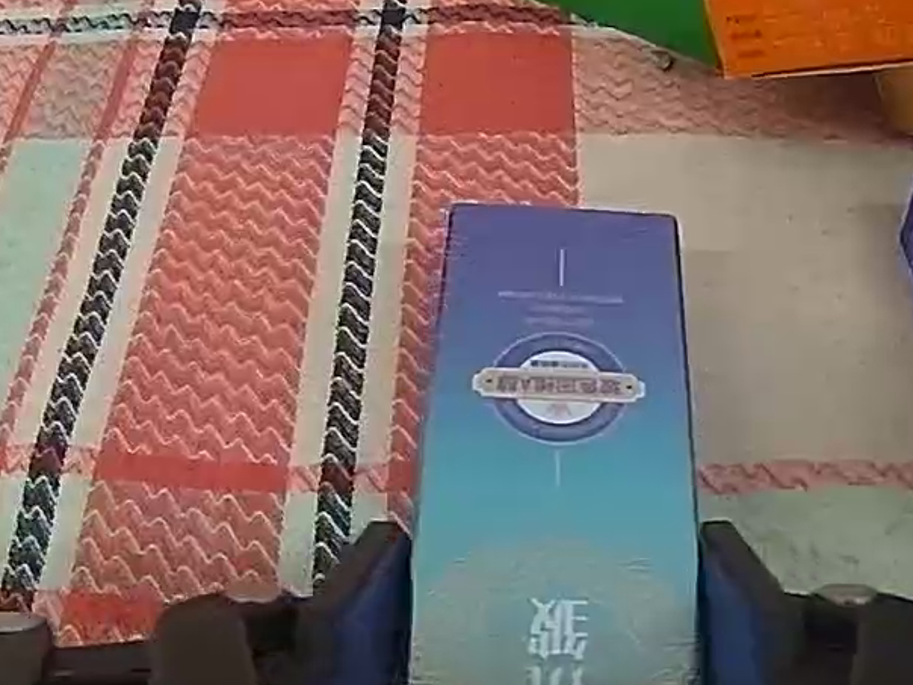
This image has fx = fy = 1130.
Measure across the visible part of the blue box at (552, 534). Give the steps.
True size ~ 3.4 cm
Opposite edges: (416, 529), (696, 541)
Size in the image = sqrt((696 - 416)**2 + (541 - 529)**2) = 280 px
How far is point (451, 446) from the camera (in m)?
0.143
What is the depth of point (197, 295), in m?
0.201
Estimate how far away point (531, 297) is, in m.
0.161
